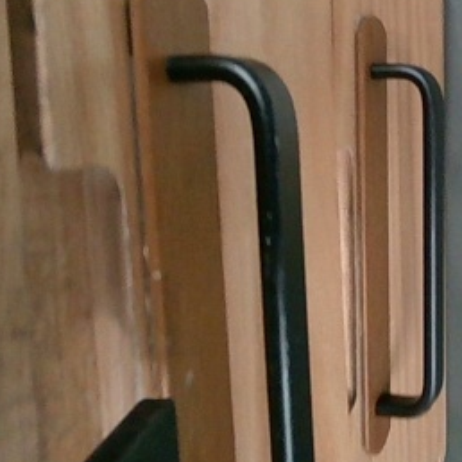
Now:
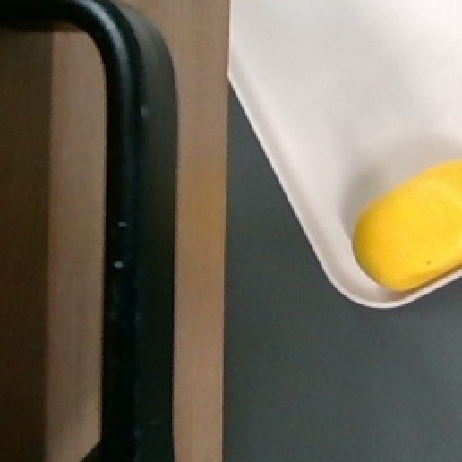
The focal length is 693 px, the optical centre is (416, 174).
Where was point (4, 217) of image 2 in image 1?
moved
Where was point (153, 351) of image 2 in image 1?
on the gripper
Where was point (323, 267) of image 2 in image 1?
out of view
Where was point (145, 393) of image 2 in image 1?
on the gripper
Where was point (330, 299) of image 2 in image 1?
out of view
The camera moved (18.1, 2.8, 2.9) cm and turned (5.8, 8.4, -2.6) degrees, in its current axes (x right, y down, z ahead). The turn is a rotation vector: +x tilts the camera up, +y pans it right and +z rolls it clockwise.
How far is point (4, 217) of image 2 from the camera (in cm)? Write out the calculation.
Match in image 1: it moved, so can't triangulate
Depth by eye ≈ 12.8 cm
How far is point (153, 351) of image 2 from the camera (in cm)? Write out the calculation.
Match in image 1: it moves with the camera, so can't triangulate
Depth by eye ≈ 11.3 cm
